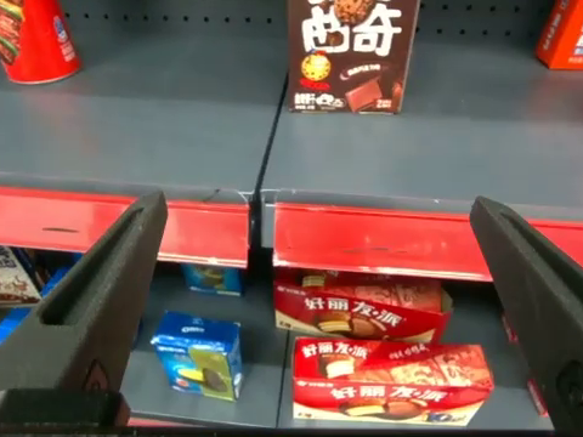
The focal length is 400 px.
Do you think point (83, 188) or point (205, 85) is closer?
point (83, 188)

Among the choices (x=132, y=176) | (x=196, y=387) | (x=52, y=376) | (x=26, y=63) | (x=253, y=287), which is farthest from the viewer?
(x=253, y=287)

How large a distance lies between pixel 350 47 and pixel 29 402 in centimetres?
28.6

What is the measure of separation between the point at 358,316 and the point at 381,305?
4.1 centimetres

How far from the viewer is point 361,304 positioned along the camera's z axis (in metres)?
0.540

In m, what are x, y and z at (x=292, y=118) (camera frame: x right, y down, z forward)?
(0.001, -0.081, 0.321)

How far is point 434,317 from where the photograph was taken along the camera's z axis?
0.524 meters

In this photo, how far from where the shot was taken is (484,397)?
1.514ft

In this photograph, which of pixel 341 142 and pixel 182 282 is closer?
pixel 341 142

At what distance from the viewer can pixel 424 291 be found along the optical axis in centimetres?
54.0

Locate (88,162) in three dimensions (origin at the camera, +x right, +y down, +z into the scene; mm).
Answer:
(-144, -40, 281)

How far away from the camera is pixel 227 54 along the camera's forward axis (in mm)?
424

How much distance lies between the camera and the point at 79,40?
455 mm

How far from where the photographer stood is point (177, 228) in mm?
258

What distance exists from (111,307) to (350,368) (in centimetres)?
42.2

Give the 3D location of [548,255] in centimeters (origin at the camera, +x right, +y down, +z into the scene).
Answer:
(6.2, 0.9, 9.5)

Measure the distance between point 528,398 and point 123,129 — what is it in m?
0.599

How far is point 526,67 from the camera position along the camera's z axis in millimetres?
386

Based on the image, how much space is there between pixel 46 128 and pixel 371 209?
0.870 feet

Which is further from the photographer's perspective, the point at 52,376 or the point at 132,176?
the point at 132,176

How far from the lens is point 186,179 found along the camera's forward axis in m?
0.262

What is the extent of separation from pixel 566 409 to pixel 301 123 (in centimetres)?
26.5

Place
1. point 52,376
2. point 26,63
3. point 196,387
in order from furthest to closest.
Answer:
point 196,387 → point 26,63 → point 52,376
